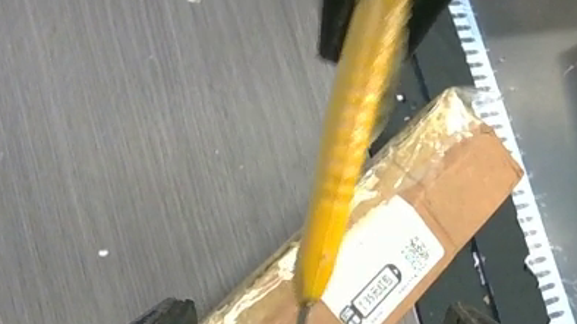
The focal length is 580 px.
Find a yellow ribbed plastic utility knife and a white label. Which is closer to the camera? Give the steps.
Yellow ribbed plastic utility knife: pixel (375, 43), depth ≈ 11.8 cm
White label: pixel (391, 248), depth ≈ 31.9 cm
Compare the depths: 11.8 < 31.9
Closer to the camera: yellow ribbed plastic utility knife
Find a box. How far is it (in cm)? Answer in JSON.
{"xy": [440, 179], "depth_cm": 33.6}
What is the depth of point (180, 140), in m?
0.374
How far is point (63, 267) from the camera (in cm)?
33.5
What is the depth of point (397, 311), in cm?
31.6
